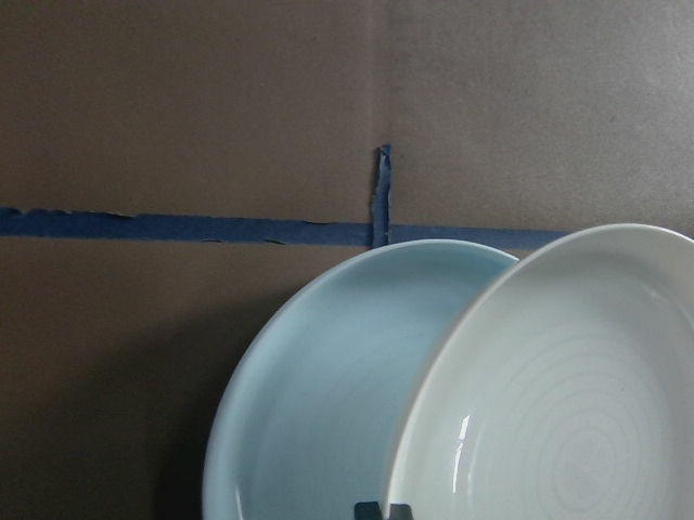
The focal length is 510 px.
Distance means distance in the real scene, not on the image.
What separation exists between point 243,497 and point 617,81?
0.261 meters

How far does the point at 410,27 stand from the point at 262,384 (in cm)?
16.0

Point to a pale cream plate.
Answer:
(563,400)

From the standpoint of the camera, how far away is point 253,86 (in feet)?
0.640

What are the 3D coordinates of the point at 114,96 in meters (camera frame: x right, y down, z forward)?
(-0.081, -0.060, 0.179)

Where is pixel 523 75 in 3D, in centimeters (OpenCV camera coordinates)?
(8.2, -9.1, 23.9)

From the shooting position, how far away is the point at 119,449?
0.178 meters

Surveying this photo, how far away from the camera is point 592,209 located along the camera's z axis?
253 mm

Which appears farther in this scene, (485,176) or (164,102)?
(485,176)

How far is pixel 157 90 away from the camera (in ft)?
0.602

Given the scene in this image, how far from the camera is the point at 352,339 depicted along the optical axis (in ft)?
0.660

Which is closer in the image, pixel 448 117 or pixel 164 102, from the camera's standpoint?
pixel 164 102

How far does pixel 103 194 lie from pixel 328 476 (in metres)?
0.133

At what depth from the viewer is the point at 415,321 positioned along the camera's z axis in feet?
0.690

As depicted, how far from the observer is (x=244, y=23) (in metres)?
0.194

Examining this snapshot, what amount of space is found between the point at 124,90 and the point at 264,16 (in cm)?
6.0

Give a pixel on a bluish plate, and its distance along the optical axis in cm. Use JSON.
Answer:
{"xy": [326, 389], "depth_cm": 19.8}

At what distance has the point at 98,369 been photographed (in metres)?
0.176
